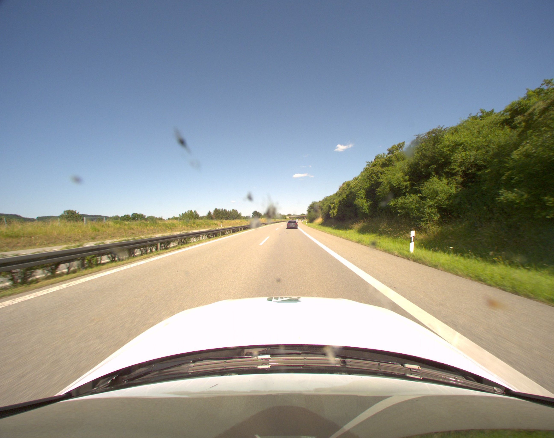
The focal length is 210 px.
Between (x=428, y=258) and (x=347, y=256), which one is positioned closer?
(x=428, y=258)

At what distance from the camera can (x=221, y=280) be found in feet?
17.2

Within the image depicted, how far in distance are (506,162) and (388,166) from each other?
47.4 feet

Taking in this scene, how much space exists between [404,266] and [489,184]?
728 centimetres

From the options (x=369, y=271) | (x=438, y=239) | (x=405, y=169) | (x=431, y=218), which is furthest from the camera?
(x=405, y=169)

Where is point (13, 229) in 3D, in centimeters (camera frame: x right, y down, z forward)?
(-2449, 109, 1900)

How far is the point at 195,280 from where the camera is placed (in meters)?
5.12

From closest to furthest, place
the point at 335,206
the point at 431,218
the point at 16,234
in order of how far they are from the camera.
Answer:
1. the point at 431,218
2. the point at 16,234
3. the point at 335,206

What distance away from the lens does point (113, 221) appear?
1274 inches

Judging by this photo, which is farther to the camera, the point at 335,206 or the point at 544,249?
the point at 335,206

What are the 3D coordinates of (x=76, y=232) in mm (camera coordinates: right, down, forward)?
(-23872, 1690, 24209)

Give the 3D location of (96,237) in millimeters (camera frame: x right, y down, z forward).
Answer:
(-22237, 2340, 25071)

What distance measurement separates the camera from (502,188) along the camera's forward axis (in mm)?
8236

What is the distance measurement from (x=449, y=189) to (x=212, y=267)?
1309 centimetres

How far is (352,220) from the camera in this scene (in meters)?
30.8

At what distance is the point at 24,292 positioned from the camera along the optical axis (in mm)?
4423

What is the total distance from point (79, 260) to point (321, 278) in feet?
25.7

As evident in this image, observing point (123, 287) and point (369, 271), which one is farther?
point (369, 271)

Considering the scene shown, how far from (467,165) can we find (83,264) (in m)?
18.7

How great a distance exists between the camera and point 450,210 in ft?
39.9

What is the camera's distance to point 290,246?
11353mm

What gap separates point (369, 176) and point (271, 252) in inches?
740

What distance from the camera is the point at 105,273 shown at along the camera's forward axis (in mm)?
5927
